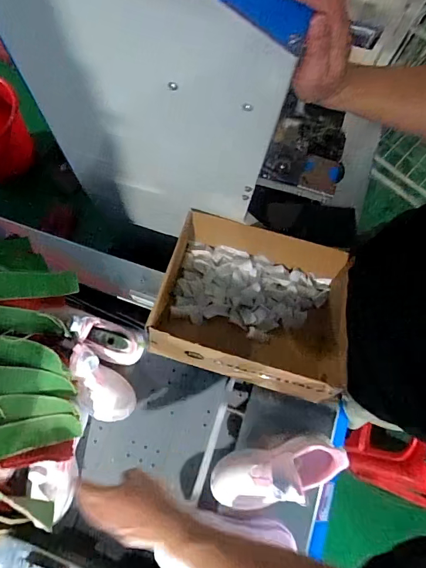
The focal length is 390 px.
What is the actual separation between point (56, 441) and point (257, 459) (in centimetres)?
33.0

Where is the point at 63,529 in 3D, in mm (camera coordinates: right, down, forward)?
(-274, 445, 727)

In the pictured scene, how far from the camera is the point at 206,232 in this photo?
0.74 metres

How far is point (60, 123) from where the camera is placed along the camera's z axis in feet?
1.91

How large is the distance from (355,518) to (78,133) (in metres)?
1.24

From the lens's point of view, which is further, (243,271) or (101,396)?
(243,271)

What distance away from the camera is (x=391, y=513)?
1.21 meters

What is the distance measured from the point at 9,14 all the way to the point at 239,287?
0.55 m

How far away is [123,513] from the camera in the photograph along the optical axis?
523 millimetres

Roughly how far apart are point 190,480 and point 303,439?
234mm

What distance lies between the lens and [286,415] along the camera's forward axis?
73.9 cm

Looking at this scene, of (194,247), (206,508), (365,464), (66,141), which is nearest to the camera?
(66,141)

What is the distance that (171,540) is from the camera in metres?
0.48

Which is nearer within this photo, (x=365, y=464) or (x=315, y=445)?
(x=315, y=445)

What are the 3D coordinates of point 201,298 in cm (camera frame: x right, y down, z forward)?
(-2.4, 2.7, 76.9)

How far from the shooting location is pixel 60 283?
679 millimetres

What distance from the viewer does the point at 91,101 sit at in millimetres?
516

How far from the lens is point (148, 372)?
2.568 feet

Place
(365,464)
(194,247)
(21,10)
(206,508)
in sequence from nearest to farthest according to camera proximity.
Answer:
(21,10) → (206,508) → (194,247) → (365,464)

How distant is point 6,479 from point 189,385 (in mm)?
365

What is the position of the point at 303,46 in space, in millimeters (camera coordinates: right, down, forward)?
(82, -220, 360)

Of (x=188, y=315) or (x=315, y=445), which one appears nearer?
(x=315, y=445)

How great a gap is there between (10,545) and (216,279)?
57.7 cm
